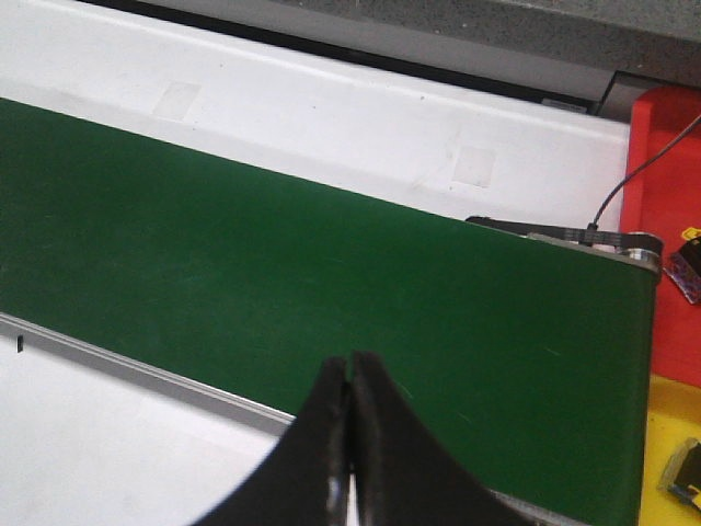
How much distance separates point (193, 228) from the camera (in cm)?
33.9

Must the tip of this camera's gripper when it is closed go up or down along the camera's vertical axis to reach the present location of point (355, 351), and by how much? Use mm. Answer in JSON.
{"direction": "down", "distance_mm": 23}

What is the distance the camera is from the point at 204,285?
0.319m

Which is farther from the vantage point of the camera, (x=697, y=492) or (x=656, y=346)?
(x=656, y=346)

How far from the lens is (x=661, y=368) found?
1.058 feet

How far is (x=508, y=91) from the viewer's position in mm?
492

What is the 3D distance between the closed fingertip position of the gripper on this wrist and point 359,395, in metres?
0.025

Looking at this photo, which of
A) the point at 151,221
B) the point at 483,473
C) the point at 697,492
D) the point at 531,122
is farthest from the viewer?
the point at 531,122

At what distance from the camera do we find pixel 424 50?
49.1 centimetres

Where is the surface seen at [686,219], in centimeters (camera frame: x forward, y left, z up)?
(41.1, -25.6, 2.3)

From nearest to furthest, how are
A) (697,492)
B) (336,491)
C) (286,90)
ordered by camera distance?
(336,491) < (697,492) < (286,90)

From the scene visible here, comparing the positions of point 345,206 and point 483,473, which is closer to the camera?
point 483,473

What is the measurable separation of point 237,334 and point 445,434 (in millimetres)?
123

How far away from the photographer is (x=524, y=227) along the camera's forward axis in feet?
1.131

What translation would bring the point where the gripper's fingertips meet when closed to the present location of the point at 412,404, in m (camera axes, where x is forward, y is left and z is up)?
(0.162, -0.031, -0.048)

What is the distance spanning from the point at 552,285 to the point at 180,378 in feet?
0.702

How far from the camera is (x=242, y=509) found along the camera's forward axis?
63 millimetres

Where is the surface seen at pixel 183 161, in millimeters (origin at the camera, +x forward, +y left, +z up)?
(367, 111, 60)

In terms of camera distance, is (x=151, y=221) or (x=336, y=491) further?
(x=151, y=221)

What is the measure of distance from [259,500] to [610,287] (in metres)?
0.291

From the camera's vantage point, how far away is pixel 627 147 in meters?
0.454

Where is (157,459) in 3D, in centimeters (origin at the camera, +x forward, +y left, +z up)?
(33.5, 11.7, -12.9)

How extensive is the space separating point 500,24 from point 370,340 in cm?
28.3

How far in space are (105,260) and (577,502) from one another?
0.287m

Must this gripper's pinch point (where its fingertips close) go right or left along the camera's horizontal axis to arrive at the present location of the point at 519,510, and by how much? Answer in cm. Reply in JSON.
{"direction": "right", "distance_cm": 7.7}

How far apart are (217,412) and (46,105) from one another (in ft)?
1.127

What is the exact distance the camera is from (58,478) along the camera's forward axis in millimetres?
331
